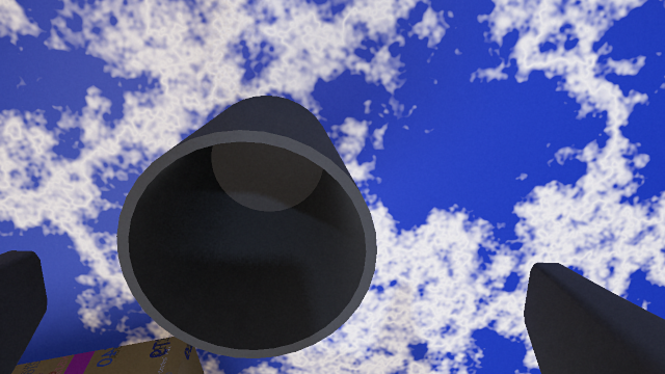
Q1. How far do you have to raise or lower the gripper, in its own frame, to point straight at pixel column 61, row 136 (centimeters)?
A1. 0.2 centimeters up

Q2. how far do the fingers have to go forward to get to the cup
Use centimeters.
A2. about 8.6 centimeters

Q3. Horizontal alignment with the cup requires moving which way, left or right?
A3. left

